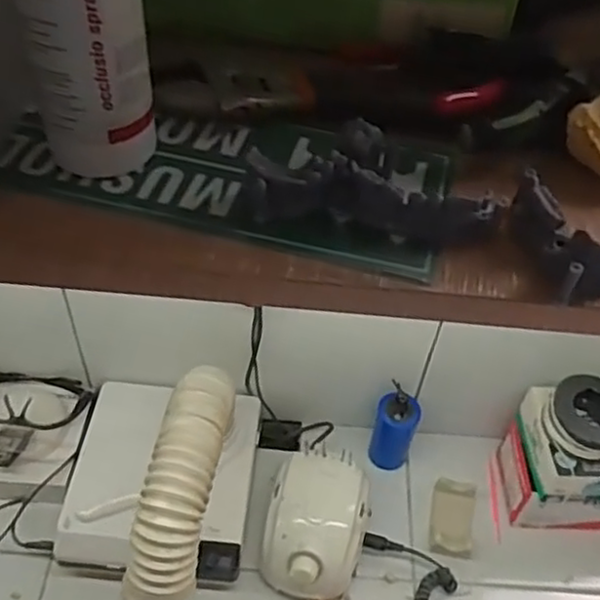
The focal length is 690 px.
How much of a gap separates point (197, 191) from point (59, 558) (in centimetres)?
54.7

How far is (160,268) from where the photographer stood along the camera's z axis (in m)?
0.300

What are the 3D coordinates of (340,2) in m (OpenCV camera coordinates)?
(0.022, -0.161, 0.374)

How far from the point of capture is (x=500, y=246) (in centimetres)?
30.9

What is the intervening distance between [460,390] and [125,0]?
0.753 m

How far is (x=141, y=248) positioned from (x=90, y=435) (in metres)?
0.567

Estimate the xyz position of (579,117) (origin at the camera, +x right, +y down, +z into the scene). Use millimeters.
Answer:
(134, -87, 329)

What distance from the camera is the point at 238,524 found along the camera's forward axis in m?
0.742

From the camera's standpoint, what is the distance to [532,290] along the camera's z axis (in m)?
0.291

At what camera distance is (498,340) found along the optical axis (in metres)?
0.901

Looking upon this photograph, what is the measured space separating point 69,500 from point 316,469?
27.0cm

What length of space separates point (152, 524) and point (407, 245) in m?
0.381

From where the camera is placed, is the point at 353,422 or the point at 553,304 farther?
the point at 353,422

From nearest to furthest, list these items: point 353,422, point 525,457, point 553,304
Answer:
point 553,304 < point 525,457 < point 353,422

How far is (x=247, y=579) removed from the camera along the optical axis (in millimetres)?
764

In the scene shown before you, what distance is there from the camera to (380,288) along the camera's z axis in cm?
29.0

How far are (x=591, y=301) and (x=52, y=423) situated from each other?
0.679 metres

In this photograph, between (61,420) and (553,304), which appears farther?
(61,420)

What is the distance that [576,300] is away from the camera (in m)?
0.292

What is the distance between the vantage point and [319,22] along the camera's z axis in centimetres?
37.9

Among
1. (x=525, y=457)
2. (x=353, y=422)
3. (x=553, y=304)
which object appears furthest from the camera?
(x=353, y=422)

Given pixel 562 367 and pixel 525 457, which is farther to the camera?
pixel 562 367

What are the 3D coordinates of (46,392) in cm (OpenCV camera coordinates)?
(-29.6, 10.9, 81.7)
